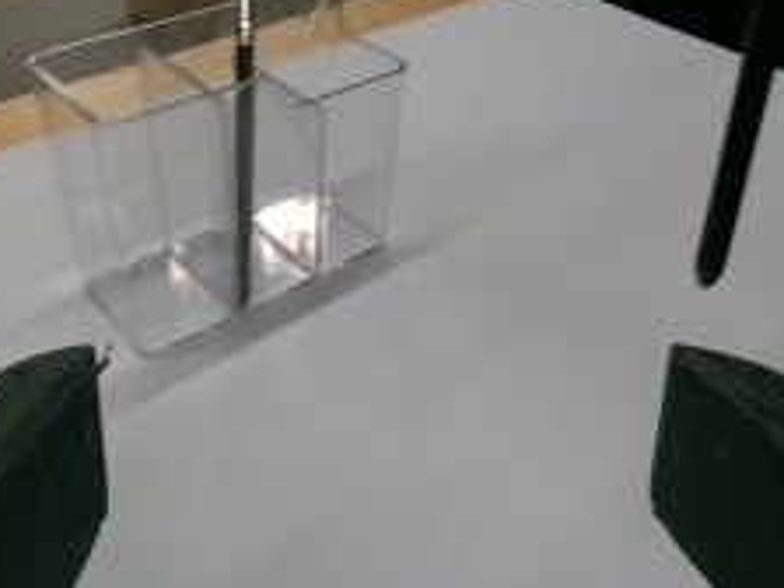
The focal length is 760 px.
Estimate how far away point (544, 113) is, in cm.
44.1
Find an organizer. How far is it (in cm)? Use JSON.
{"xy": [173, 292], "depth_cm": 28.1}
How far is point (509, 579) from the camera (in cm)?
23.0
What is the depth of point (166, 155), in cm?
24.3
